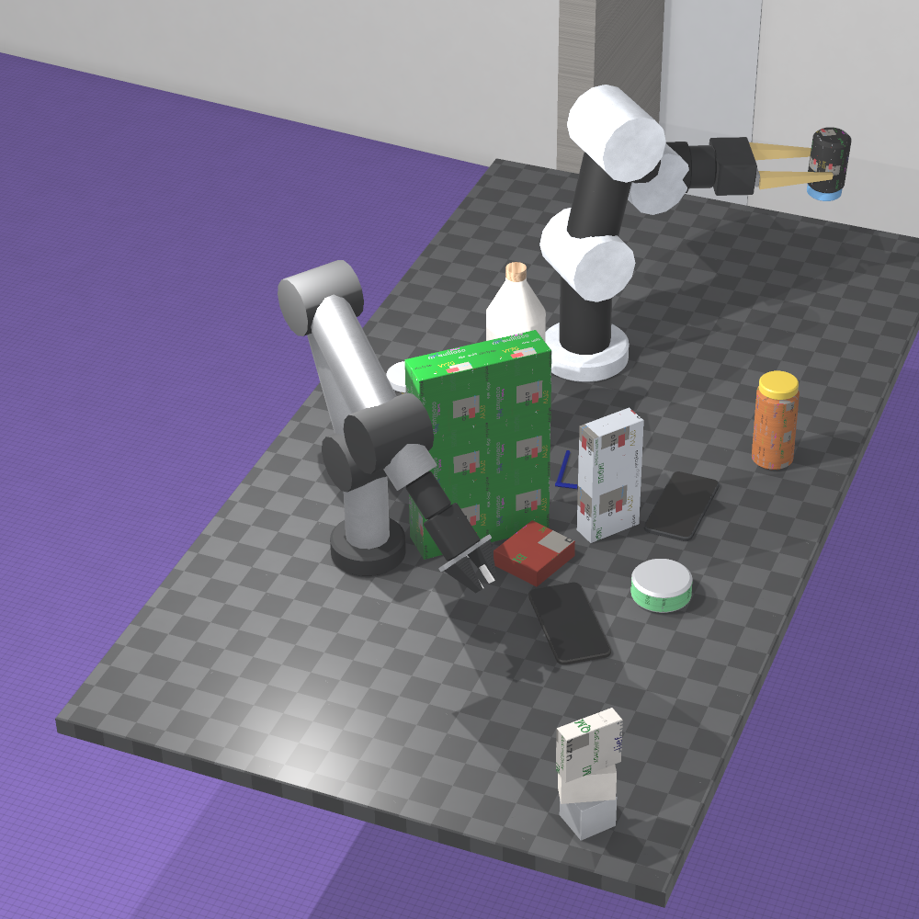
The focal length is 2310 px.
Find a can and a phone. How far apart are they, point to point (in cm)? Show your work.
Can: at (662, 585), depth ≈ 320.9 cm
Phone: at (681, 506), depth ≈ 339.5 cm
Offset across the image ≈ 11.5 cm
Depth offset = 339.5 − 320.9 = 18.6 cm
Distance = √(offset across the image² + depth offset²) = √(11.5² + 18.6²) = 21.9 cm
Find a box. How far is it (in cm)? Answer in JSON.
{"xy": [534, 553], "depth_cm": 327.9}
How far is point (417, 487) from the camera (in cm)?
301.0
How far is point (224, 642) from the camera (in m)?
3.175
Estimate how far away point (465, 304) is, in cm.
385.6
